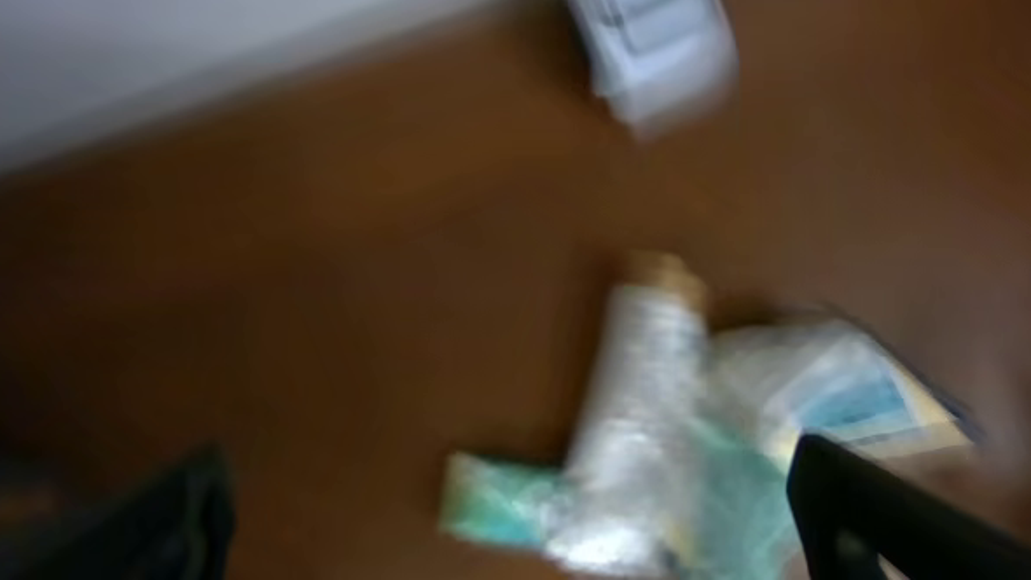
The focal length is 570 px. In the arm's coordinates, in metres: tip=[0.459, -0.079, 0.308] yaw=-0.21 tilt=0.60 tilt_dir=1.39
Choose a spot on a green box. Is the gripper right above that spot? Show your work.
Green box: pixel (498, 497)
Where the gripper would land: (518, 375)
Offset right in the image ≈ -0.013 m
Offset up in the image ≈ -0.083 m
Image right, in the arm's axes = (cos(yaw), sin(yaw)) = (cos(-0.21), sin(-0.21)) = (0.978, -0.208)
Image up, in the arm's axes = (-sin(yaw), cos(yaw)) = (0.208, 0.978)
Move = offset right × image right + offset up × image up = -0.013 × (0.978, -0.208) + (-0.083) × (0.208, 0.978) = (-0.030, -0.078) m
Target = tip + move = (0.459, -0.079) + (-0.030, -0.078) = (0.429, -0.157) m
Distance to move = √((-0.030)² + (-0.078)²) = 0.084 m
Lined up (within 0.02 m)? 0.084 ≥ 0.02, so no
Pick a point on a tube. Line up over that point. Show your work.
Tube: pixel (643, 395)
Where the gripper would land: (518, 375)
Offset right in the image ≈ 0.084 m
Offset up in the image ≈ -0.011 m
Image right, in the arm's axes = (cos(yaw), sin(yaw)) = (cos(-0.21), sin(-0.21)) = (0.978, -0.208)
Image up, in the arm's axes = (-sin(yaw), cos(yaw)) = (0.208, 0.978)
Move = offset right × image right + offset up × image up = 0.084 × (0.978, -0.208) + (-0.011) × (0.208, 0.978) = (0.080, -0.028) m
Target = tip + move = (0.459, -0.079) + (0.080, -0.028) = (0.539, -0.107) m
Distance to move = √(0.080² + (-0.028)²) = 0.085 m
Lined up before the move (within 0.02 m)? 0.085 ≥ 0.02, so no
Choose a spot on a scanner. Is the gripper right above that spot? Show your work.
Scanner: pixel (652, 30)
Where the gripper would land: (518, 375)
Offset right in the image ≈ 0.090 m
Offset up in the image ≈ 0.238 m
Image right, in the arm's axes = (cos(yaw), sin(yaw)) = (cos(-0.21), sin(-0.21)) = (0.978, -0.208)
Image up, in the arm's axes = (-sin(yaw), cos(yaw)) = (0.208, 0.978)
Move = offset right × image right + offset up × image up = 0.090 × (0.978, -0.208) + 0.238 × (0.208, 0.978) = (0.138, 0.214) m
Target = tip + move = (0.459, -0.079) + (0.138, 0.214) = (0.597, 0.135) m
Distance to move = √(0.138² + 0.214²) = 0.255 m
Lined up (within 0.02 m)? 0.255 ≥ 0.02, so no
